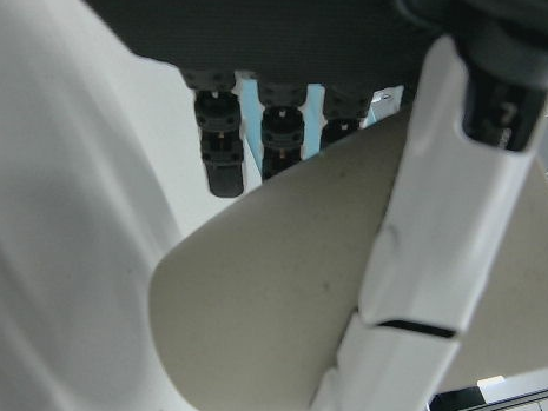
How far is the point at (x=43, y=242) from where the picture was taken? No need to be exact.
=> That's 0.16 m.
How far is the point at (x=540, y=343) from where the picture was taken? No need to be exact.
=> That's 0.10 m.
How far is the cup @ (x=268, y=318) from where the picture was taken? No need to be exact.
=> That's 0.11 m.
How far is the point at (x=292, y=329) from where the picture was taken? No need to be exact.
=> That's 0.11 m.
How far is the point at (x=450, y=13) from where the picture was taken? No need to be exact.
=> That's 0.07 m.
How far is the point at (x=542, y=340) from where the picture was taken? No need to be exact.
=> That's 0.10 m.
